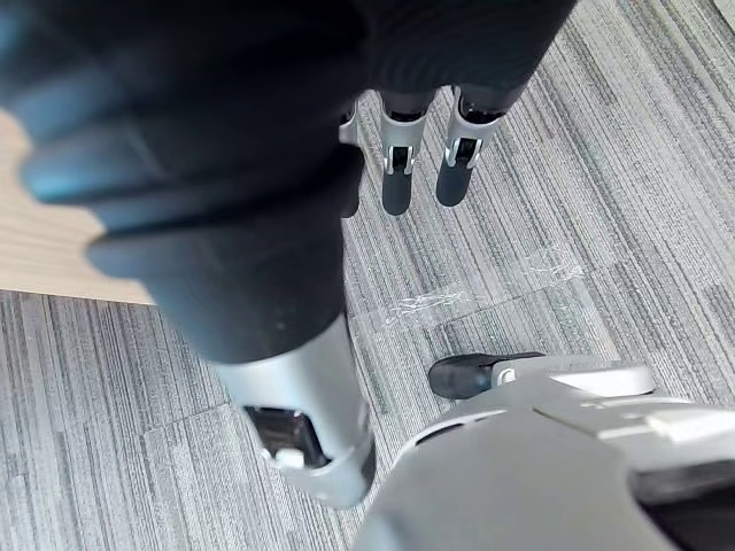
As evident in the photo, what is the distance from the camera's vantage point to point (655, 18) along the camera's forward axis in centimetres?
53.0

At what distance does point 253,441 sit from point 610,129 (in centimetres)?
78.3

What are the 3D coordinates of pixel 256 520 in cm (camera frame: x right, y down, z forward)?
(-17.6, 40.6, 61.3)

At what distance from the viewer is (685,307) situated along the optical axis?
469 mm

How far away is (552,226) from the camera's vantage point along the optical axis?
0.533 metres

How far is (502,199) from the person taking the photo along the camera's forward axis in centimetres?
56.1

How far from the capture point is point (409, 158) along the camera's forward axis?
6.93 inches

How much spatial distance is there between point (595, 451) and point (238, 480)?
666mm

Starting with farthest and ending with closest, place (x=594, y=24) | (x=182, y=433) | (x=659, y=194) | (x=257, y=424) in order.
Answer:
(x=182, y=433) → (x=594, y=24) → (x=659, y=194) → (x=257, y=424)

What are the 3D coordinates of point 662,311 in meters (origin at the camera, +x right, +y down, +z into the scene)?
(0.419, 0.030, 0.476)

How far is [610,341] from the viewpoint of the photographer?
49.1 cm

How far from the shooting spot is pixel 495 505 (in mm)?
96

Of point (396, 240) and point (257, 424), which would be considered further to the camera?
point (396, 240)

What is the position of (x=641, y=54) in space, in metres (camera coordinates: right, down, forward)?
(0.440, -0.364, 0.529)

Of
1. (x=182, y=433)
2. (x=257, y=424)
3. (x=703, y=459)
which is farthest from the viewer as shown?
(x=182, y=433)

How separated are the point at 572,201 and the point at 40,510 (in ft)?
4.022

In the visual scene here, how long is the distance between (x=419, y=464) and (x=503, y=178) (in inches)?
21.37

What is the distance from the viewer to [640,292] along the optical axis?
48.7 cm

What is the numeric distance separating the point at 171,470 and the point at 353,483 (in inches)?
29.41

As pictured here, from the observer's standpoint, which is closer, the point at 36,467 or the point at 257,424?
the point at 257,424

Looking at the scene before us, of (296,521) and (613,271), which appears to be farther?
(296,521)

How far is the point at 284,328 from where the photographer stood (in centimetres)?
6.2

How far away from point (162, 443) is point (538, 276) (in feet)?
2.463
